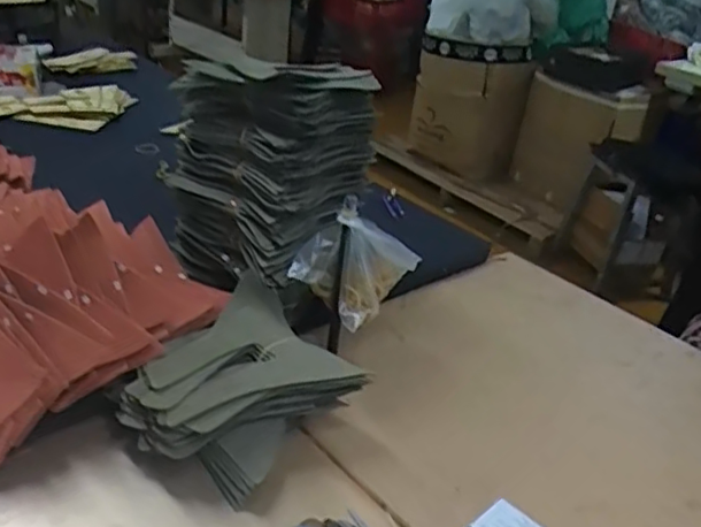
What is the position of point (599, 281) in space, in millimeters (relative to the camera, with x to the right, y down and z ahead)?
(838, 60, 2339)

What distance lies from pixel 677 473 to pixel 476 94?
2.283 meters

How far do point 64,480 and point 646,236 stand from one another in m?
2.139

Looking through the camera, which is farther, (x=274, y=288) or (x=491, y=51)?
(x=491, y=51)

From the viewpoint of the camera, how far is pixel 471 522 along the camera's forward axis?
62.6cm

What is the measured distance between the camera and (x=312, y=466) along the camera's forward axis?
664mm

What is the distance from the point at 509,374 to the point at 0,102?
41.32 inches

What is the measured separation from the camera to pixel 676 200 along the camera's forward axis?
2.311m

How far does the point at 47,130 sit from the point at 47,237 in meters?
0.757

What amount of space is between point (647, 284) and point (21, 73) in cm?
201.3

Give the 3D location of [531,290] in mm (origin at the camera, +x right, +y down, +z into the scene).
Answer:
(261, 39, 1001)

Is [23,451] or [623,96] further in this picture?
[623,96]

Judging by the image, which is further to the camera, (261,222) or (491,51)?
(491,51)

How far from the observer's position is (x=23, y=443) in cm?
61.6

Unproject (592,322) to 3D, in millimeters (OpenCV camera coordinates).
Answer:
(328, 80, 943)

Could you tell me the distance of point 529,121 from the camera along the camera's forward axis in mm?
2780

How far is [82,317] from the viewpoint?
0.629m

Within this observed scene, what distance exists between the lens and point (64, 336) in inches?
24.35

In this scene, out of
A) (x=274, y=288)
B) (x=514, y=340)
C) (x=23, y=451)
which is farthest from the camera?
(x=514, y=340)

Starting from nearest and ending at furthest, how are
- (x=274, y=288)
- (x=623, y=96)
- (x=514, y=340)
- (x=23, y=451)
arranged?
(x=23, y=451), (x=274, y=288), (x=514, y=340), (x=623, y=96)

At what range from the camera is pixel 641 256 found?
2.349 meters

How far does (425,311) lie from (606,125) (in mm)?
1933

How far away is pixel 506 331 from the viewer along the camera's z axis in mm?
914
